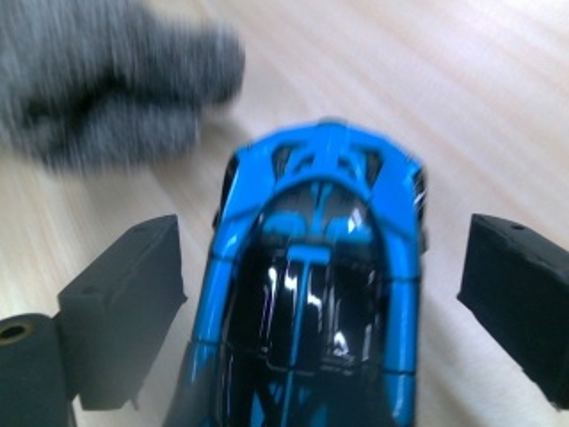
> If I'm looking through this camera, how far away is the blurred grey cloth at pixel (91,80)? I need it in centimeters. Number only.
12.0
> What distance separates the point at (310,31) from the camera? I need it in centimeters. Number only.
19.4
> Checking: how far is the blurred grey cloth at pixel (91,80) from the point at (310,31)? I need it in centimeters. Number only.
11.5
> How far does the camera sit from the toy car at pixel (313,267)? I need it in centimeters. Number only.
10.1
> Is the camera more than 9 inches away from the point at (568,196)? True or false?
false
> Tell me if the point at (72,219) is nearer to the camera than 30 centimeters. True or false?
true
